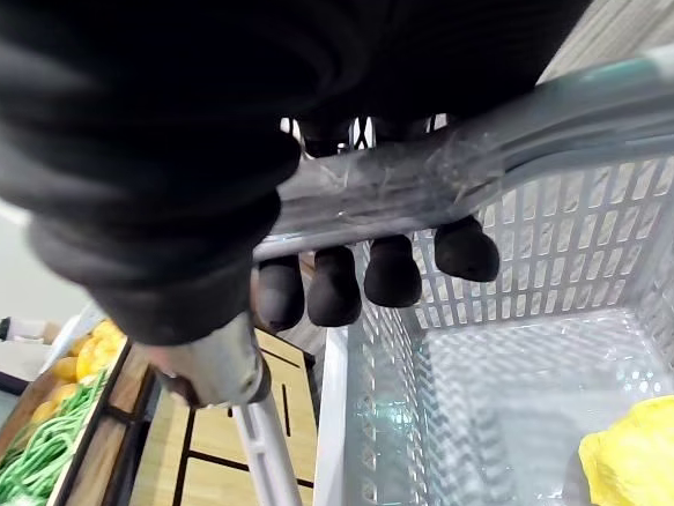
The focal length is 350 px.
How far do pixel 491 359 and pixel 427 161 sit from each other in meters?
0.29

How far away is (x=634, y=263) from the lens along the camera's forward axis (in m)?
0.28

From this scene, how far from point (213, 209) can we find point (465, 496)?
0.31 meters

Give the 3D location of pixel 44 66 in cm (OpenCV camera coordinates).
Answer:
(-3.2, -2.0, 3.8)

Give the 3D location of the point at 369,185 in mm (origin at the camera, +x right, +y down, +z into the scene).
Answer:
(9, -18, 96)

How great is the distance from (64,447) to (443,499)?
0.68m

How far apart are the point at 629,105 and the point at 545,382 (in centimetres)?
28.1

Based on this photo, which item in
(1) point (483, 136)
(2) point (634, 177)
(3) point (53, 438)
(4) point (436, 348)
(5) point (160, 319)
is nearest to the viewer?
(5) point (160, 319)

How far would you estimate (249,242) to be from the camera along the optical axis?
6.1cm

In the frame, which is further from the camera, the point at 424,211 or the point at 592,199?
the point at 592,199

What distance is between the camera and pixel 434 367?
1.095 feet

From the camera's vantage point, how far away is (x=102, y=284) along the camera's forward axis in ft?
0.18

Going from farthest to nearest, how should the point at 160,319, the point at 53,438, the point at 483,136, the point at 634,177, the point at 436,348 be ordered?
the point at 53,438
the point at 436,348
the point at 634,177
the point at 483,136
the point at 160,319

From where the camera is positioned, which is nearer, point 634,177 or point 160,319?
point 160,319

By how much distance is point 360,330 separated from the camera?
0.861ft

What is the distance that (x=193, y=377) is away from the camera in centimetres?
7.4

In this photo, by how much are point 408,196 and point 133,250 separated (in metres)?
0.07

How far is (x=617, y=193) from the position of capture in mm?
245

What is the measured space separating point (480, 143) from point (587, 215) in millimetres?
225

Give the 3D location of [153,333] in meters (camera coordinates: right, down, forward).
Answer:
(-0.034, 0.015, 0.064)

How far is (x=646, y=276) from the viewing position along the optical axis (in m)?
0.28

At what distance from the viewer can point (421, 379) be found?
0.33 meters
